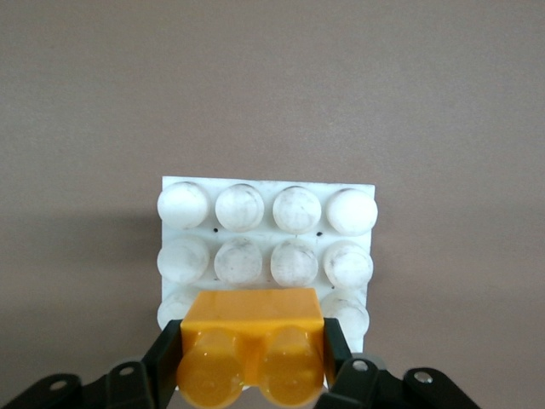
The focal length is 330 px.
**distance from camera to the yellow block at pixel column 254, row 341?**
Around 0.137 metres.

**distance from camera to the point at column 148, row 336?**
Around 0.212 metres.

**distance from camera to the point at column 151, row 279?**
Around 0.208 metres.

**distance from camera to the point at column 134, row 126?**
Around 0.198 metres.

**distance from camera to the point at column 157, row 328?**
Around 0.211 metres.

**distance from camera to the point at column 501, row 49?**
Around 0.199 metres.

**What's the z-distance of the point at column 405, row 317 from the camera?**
Around 0.215 metres.

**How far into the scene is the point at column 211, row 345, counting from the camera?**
Around 0.126 metres.

